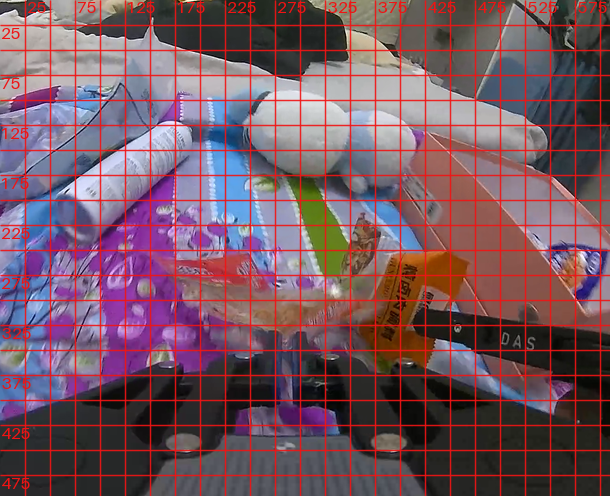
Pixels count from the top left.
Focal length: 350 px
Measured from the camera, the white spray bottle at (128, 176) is 30 centimeters away.
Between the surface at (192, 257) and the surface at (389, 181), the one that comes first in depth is the surface at (192, 257).
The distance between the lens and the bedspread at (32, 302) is 20 centimeters.
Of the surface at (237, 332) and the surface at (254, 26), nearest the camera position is the surface at (237, 332).
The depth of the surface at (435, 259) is 22 centimeters.
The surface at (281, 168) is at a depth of 44 centimeters.
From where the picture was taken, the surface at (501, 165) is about 48 centimeters away.
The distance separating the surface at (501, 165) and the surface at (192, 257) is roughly 47 centimeters.
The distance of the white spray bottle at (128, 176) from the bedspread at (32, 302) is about 15 centimeters.
